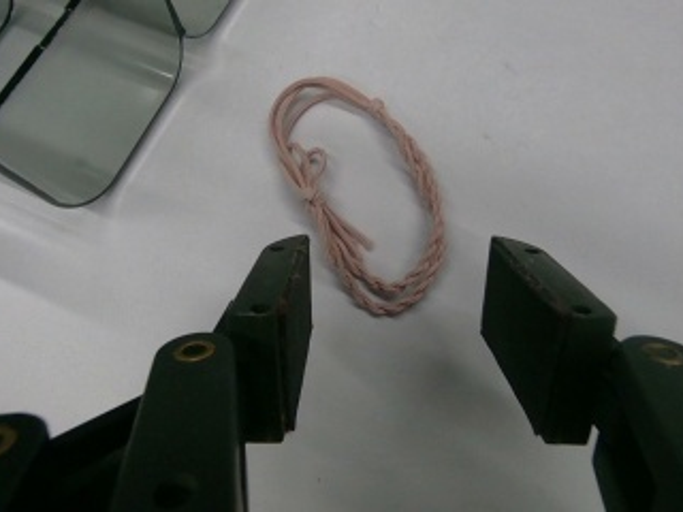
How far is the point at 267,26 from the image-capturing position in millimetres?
150

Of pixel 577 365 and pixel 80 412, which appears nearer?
pixel 577 365

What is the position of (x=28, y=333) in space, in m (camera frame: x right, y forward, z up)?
(-0.081, 0.123, -0.020)

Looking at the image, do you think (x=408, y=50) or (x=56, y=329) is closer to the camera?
(x=56, y=329)

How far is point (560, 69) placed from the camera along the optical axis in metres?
0.144

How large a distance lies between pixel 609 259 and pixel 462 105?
2.45 inches

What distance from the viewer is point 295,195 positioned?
133mm

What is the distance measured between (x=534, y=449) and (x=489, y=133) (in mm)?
89

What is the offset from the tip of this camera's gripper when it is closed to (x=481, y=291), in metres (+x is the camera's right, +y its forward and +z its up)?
(0.025, 0.012, -0.003)

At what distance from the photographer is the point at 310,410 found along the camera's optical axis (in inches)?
4.59

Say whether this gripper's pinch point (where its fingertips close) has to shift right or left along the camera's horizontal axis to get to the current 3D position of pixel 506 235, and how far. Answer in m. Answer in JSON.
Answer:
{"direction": "right", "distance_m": 0.033}

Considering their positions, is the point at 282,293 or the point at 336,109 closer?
the point at 282,293

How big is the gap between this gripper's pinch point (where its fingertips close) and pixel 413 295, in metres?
0.012

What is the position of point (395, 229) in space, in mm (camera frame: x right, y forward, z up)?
(15, 130, 7)

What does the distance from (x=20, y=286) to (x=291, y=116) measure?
88mm

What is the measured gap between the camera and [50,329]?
0.406 ft

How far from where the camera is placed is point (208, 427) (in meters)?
0.053

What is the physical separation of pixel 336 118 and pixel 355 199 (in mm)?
27

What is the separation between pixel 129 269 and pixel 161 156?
3.5cm

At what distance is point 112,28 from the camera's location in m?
0.150

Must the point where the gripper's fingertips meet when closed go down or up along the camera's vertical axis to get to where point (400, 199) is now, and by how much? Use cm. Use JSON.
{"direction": "up", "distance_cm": 2.3}

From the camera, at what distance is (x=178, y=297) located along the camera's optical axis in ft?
0.412

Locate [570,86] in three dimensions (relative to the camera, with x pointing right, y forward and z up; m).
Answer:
(0.072, 0.143, 0.053)

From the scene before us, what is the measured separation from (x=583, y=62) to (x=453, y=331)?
0.098m

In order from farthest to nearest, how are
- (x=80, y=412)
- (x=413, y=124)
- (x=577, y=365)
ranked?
1. (x=413, y=124)
2. (x=80, y=412)
3. (x=577, y=365)

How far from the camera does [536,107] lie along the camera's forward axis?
5.53 inches

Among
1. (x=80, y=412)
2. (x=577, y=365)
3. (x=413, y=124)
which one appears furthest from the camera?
(x=413, y=124)
